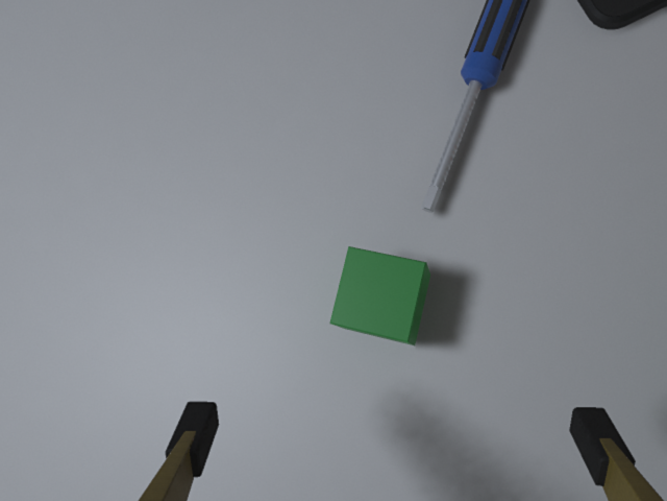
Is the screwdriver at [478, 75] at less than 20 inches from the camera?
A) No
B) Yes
B

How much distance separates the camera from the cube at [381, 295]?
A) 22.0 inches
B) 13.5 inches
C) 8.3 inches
C

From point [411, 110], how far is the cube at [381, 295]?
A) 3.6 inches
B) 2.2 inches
A

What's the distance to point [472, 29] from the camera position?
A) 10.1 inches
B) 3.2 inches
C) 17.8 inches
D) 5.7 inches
A

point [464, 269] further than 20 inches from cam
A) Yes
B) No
B

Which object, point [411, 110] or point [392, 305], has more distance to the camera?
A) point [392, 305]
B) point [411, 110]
B

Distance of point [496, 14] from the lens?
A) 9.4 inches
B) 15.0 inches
A

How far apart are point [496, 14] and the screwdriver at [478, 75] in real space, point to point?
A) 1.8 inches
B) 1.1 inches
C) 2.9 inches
B

